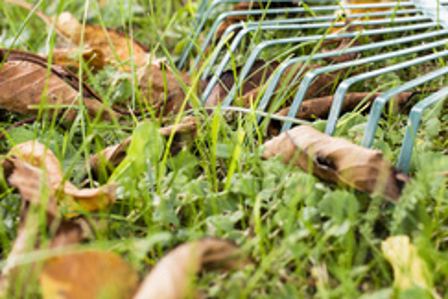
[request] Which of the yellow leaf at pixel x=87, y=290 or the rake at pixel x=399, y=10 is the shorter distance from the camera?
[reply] yellow leaf
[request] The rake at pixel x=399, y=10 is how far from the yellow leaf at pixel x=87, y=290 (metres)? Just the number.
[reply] 0.308
